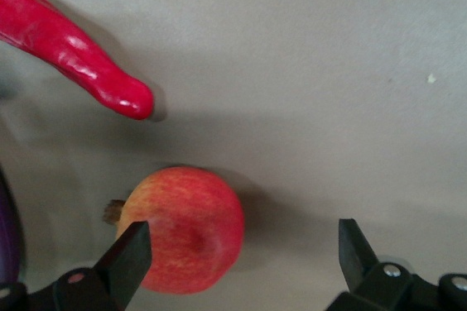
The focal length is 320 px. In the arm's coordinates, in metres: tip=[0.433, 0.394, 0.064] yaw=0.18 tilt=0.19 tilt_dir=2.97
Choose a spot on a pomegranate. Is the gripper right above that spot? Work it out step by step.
Pomegranate: at (192, 211)
Where the gripper would land: (266, 193)
Gap right in the picture ≈ -0.034 m
Gap up in the picture ≈ 0.004 m
Picture right, in the arm's axes = (cos(yaw), sin(yaw)) = (cos(0.18), sin(0.18)) = (0.984, 0.179)
Picture up, in the arm's axes = (-sin(yaw), cos(yaw)) = (-0.179, 0.984)
Move = gap right * picture right + gap up * picture up = -0.034 * (0.984, 0.179) + 0.004 * (-0.179, 0.984) = (-0.034, -0.002) m
New position = tip + move = (0.433, 0.394) + (-0.034, -0.002) = (0.399, 0.392) m
Length of the move = sqrt((-0.034)^2 + (-0.002)^2) = 0.034 m
Lined up (within 0.02 m)? 0.034 >= 0.02, so no
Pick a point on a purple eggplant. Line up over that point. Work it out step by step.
Purple eggplant: at (13, 230)
Where the gripper would land: (266, 193)
Gap right in the picture ≈ -0.197 m
Gap up in the picture ≈ -0.031 m
Picture right, in the arm's axes = (cos(yaw), sin(yaw)) = (cos(0.18), sin(0.18)) = (0.984, 0.179)
Picture up, in the arm's axes = (-sin(yaw), cos(yaw)) = (-0.179, 0.984)
Move = gap right * picture right + gap up * picture up = -0.197 * (0.984, 0.179) + (-0.031) * (-0.179, 0.984) = (-0.188, -0.066) m
New position = tip + move = (0.433, 0.394) + (-0.188, -0.066) = (0.245, 0.328) m
Length of the move = sqrt((-0.188)^2 + (-0.066)^2) = 0.199 m
Lined up already (within 0.02 m)? 0.199 >= 0.02, so no
